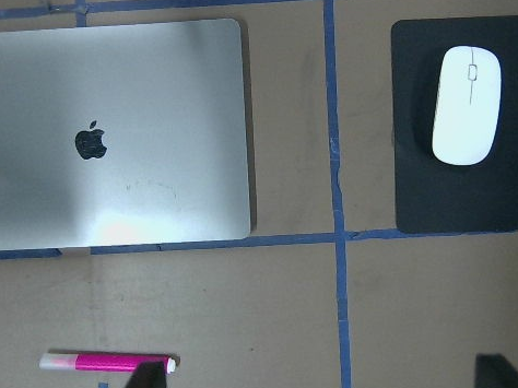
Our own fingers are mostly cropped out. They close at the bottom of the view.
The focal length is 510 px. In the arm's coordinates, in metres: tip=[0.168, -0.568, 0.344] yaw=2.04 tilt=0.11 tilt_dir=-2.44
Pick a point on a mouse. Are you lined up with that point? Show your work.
Mouse: at (468, 104)
Where the gripper would land: (303, 249)
Offset right in the image ≈ 0.156 m
Offset up in the image ≈ 0.135 m
Image right, in the arm's axes = (cos(yaw), sin(yaw)) = (cos(2.04), sin(2.04)) = (-0.452, 0.892)
Image up, in the arm's axes = (-sin(yaw), cos(yaw)) = (-0.892, -0.452)
Move = offset right · image right + offset up · image up = 0.156 · (-0.452, 0.892) + 0.135 · (-0.892, -0.452) = (-0.191, 0.078) m
New position = tip + move = (0.168, -0.568) + (-0.191, 0.078) = (-0.023, -0.490) m
Distance to move = √((-0.191)² + 0.078²) = 0.206 m
Lined up (within 0.02 m)? 0.206 ≥ 0.02, so no
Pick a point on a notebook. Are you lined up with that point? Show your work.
Notebook: at (84, 136)
Where the gripper would land: (303, 249)
Offset right in the image ≈ -0.210 m
Offset up in the image ≈ 0.116 m
Image right, in the arm's axes = (cos(yaw), sin(yaw)) = (cos(2.04), sin(2.04)) = (-0.452, 0.892)
Image up, in the arm's axes = (-sin(yaw), cos(yaw)) = (-0.892, -0.452)
Move = offset right · image right + offset up · image up = -0.210 · (-0.452, 0.892) + 0.116 · (-0.892, -0.452) = (-0.009, -0.240) m
New position = tip + move = (0.168, -0.568) + (-0.009, -0.240) = (0.159, -0.808) m
Distance to move = √((-0.009)² + (-0.240)²) = 0.240 m
Lined up (within 0.02 m)? 0.240 ≥ 0.02, so no
